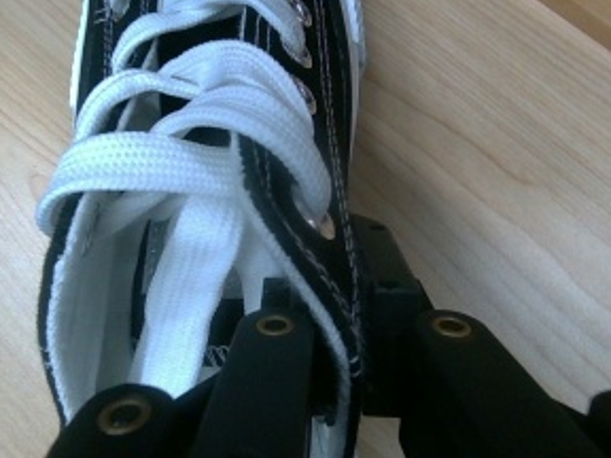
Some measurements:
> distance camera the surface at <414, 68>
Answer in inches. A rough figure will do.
7
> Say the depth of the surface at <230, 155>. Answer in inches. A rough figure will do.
3
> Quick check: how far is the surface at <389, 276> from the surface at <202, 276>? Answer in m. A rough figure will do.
0.04
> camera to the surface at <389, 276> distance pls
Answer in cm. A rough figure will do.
8
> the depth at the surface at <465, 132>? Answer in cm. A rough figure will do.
18
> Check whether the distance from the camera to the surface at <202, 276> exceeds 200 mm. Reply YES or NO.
NO
